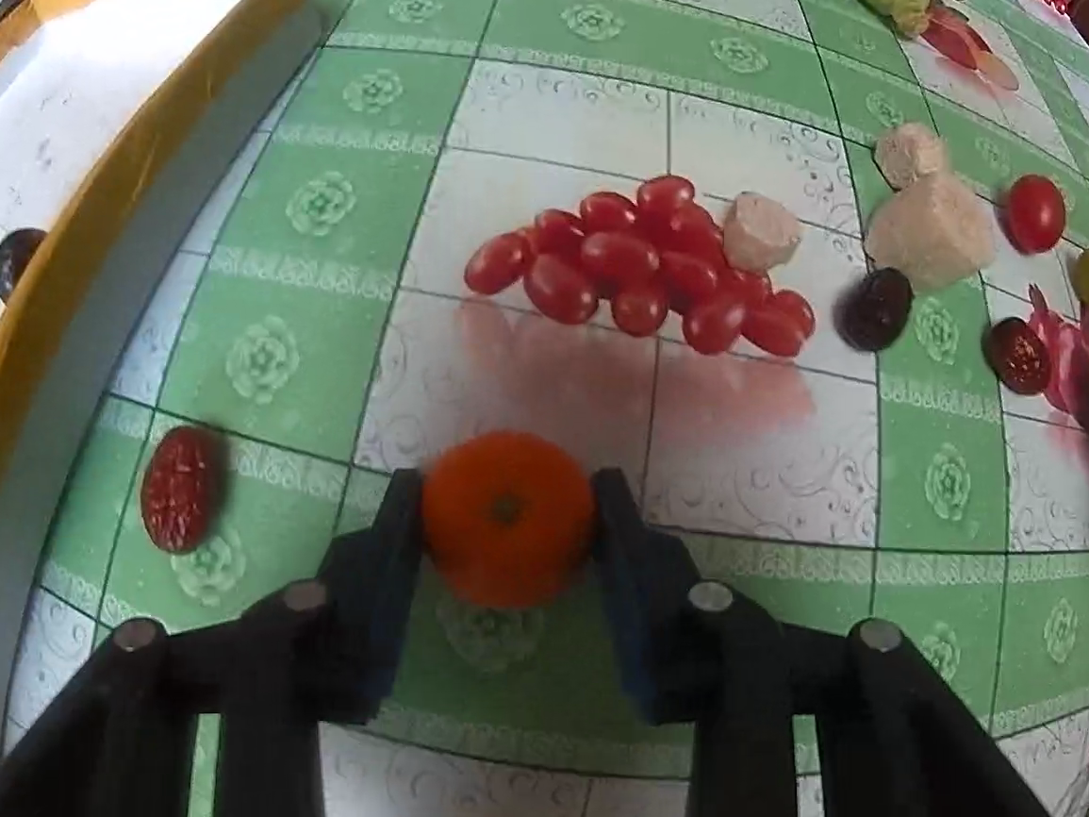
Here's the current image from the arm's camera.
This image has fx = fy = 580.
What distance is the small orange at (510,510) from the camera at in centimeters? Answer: about 9.8 centimeters
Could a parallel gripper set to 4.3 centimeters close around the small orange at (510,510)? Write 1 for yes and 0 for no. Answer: 1
